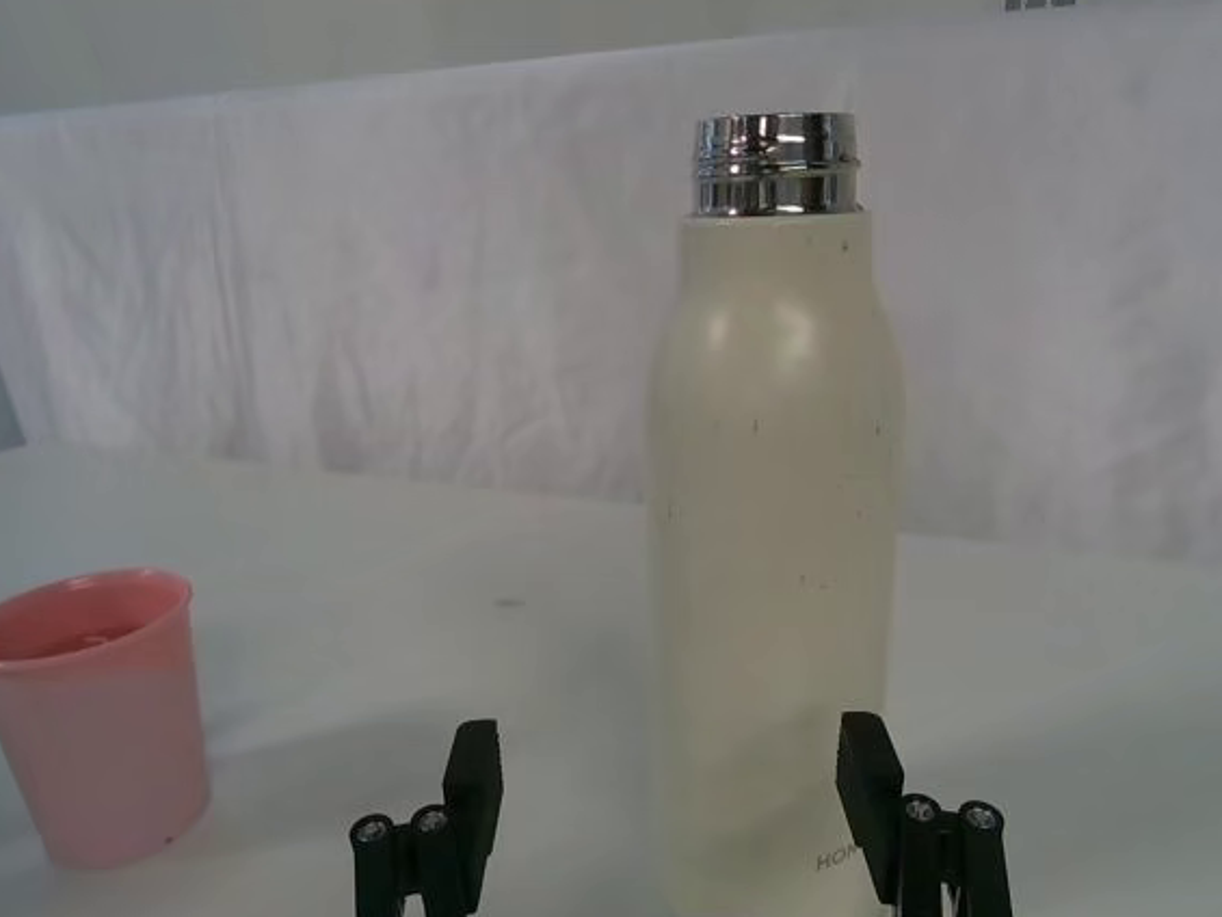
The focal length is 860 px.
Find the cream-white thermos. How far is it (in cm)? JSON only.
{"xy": [775, 541], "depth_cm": 20.7}
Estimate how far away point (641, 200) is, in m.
0.60
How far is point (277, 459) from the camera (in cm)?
79.8
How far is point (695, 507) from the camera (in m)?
0.21
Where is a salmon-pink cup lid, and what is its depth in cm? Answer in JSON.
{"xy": [85, 710], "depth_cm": 25.8}
